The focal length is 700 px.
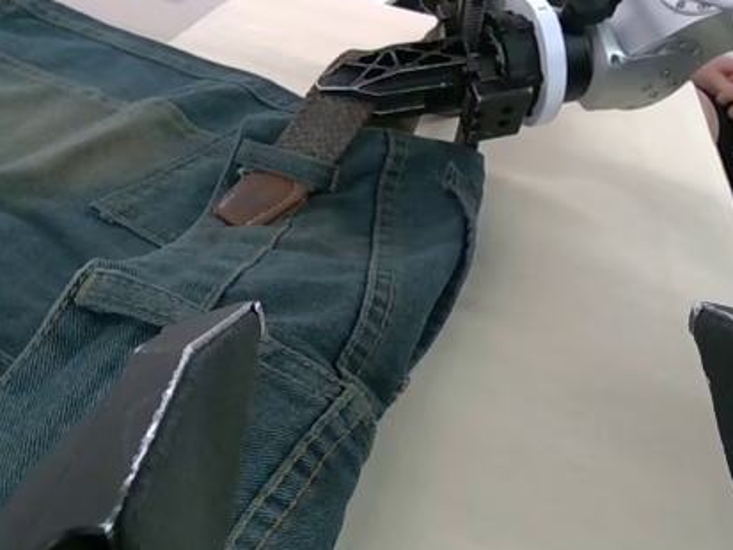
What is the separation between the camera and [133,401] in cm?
7.2

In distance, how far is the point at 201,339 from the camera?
84 mm

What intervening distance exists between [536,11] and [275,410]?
0.232 metres

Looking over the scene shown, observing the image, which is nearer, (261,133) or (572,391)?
(572,391)

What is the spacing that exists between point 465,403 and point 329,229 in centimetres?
10.0

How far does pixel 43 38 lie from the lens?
46.0cm

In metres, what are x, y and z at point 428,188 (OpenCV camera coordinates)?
(0.030, -0.043, 0.346)

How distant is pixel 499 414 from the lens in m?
0.263

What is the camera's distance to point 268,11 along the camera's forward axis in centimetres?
57.7

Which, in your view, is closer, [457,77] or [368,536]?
[368,536]

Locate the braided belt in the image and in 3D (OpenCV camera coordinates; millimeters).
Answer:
(322, 128), at (-22, -72, 343)

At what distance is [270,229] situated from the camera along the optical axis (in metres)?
0.308

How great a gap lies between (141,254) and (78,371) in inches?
3.10

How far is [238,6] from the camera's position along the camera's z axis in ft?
1.894

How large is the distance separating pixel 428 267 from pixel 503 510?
107 mm

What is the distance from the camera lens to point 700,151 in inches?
18.42

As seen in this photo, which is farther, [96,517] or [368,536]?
[368,536]

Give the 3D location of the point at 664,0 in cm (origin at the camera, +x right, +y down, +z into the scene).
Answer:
(14.7, -13.6, 33.4)
